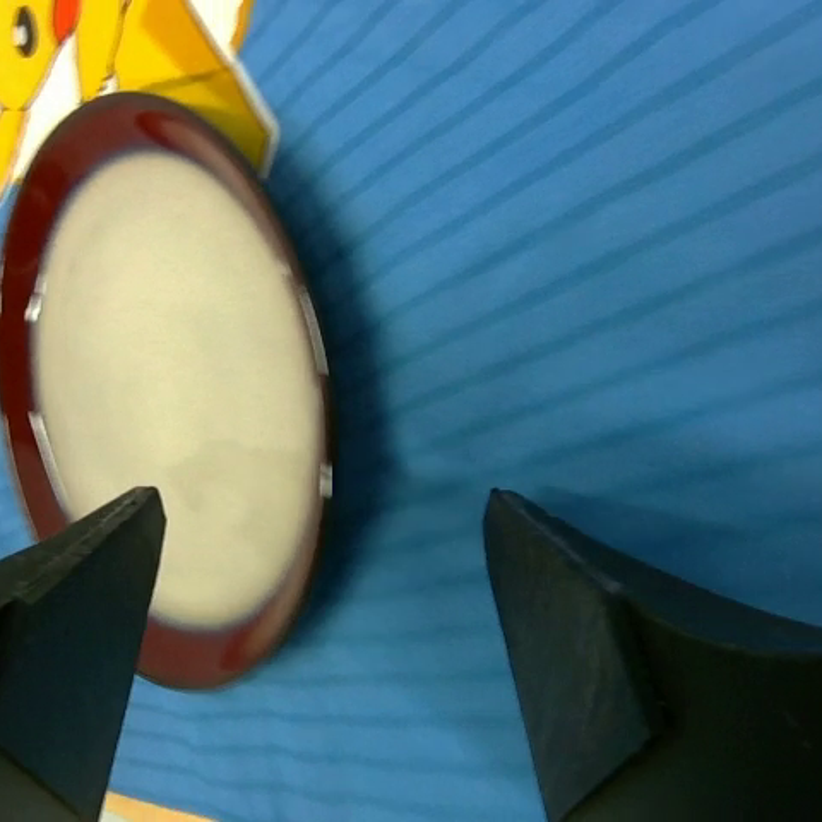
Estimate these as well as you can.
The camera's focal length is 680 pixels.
If this photo were rotated 360 degrees, which side would the round red-rimmed plate at pixel (182, 655) be on, right or left? Format: JSON
Answer:
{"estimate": "left"}
To move the blue placemat at pixel (583, 218) off the picture by the shortest route, should it be slid right or left? Format: JSON
Answer:
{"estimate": "right"}
In the picture, is moving to the round red-rimmed plate at pixel (182, 655) from the centre a move towards or away from the left edge? Format: JSON
Answer:
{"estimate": "towards"}
